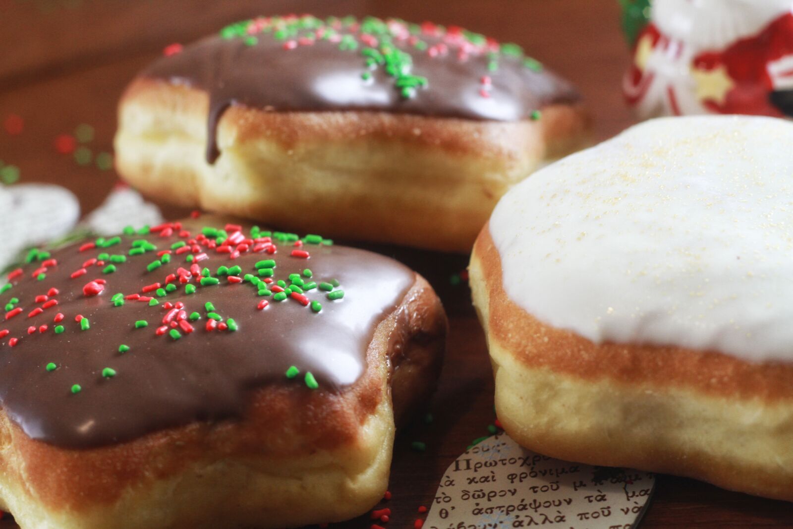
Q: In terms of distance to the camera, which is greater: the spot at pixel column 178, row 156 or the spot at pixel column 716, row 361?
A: spot at pixel column 178, row 156
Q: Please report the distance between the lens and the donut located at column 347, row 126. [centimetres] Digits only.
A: 24.9
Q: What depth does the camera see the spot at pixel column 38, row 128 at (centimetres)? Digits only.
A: 34.3
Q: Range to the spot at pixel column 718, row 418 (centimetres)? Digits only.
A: 19.6
